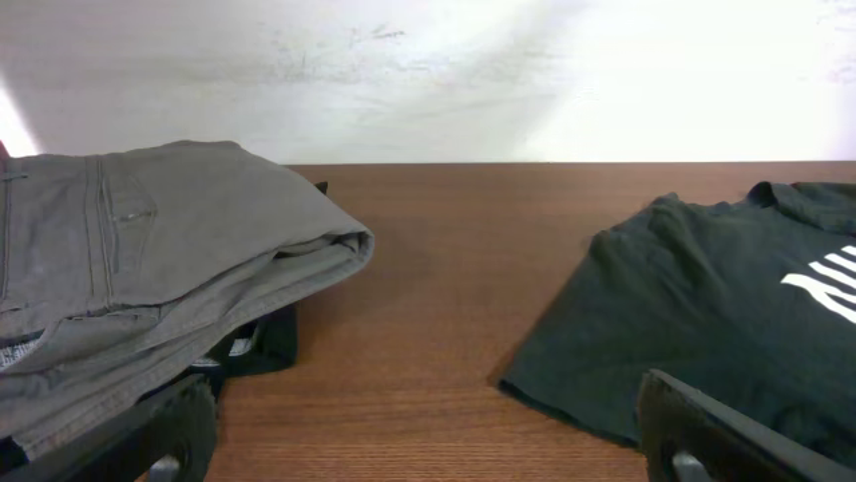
Which half of the picture would contain the part of the black garment seen at x=697, y=299, left or right, after a flip that keeps the left and right edges where they are? Right
If we cropped this photo down to only its left half, would the part of the black garment seen at x=697, y=299 still be in it? No
